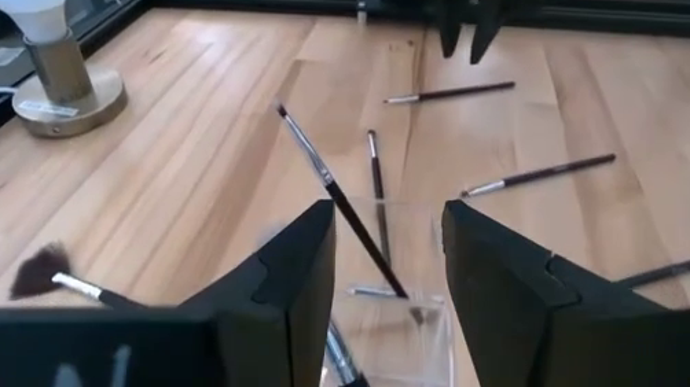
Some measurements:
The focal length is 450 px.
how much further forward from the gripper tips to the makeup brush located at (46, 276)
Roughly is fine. Approx. 15 cm.
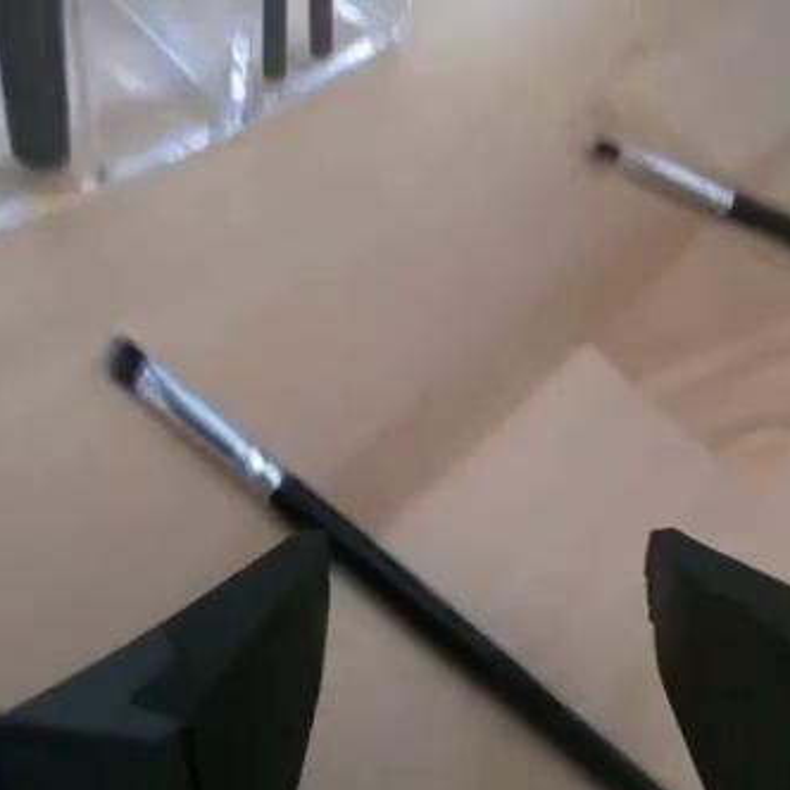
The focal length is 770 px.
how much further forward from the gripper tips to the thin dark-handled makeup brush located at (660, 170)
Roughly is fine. Approx. 11 cm.
